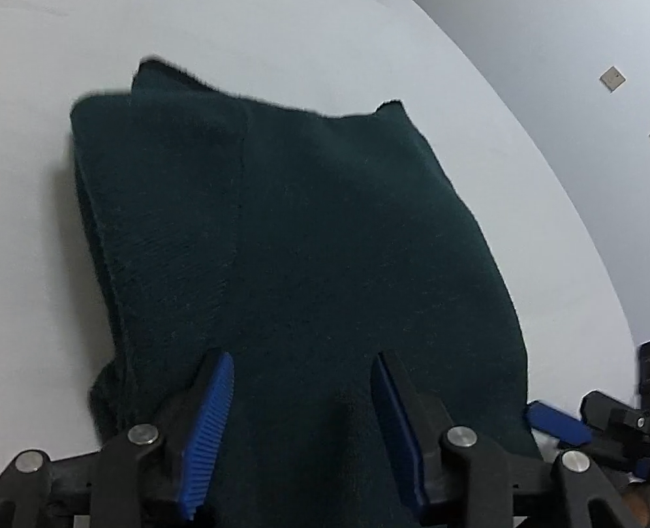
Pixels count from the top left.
(1) If I'm looking through this camera, how far away is the surface at column 365, row 286 in mm?
Solution: 174 mm
(2) What's the depth of the surface at column 0, row 373 in this frame in mm?
Solution: 95 mm
(3) I'd like the distance from the camera to the surface at column 79, row 188. Give it in mm.
Solution: 140 mm
(4) camera to the surface at column 446, row 482 distance pls
Give it in mm.
Solution: 71 mm
(5) Report the depth value at the surface at column 397, row 423. Give it in mm.
Solution: 95 mm
(6) Along the viewing direction, how far away is the surface at column 197, row 270 in mm?
Solution: 138 mm
(7) How far away does the surface at column 65, row 83 sit from the point where this was shot in mm?
Solution: 167 mm
(8) Between the surface at column 365, row 286 and the surface at column 65, row 83, how far is it in mm?
Solution: 191 mm
